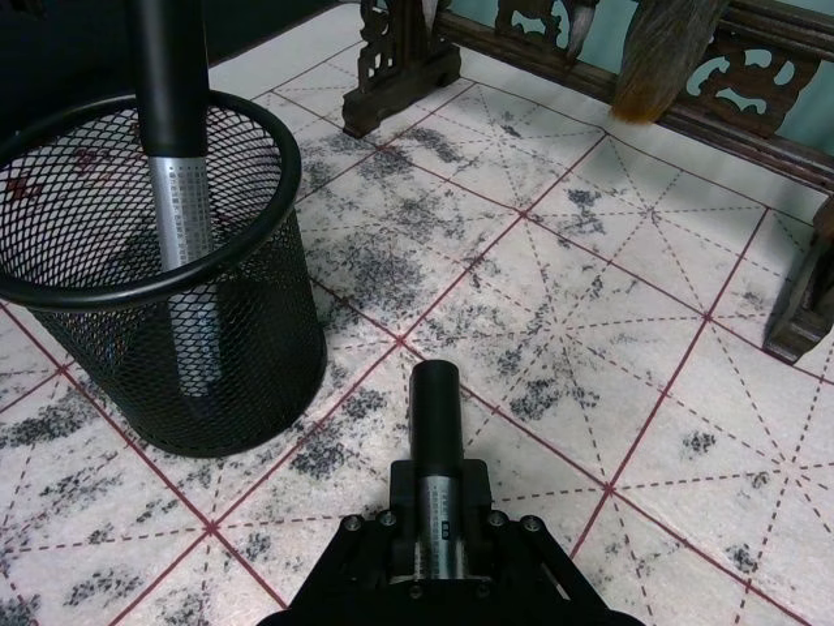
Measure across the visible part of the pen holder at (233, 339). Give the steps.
Real size ≈ 12.1 cm
Edge pixels: (132, 97), (180, 454)
Size in pixels = √((180 - 132)² + (454 - 97)²) = 360 px
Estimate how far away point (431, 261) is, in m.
0.248
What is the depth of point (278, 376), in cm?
17.6
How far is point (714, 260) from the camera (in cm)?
25.3
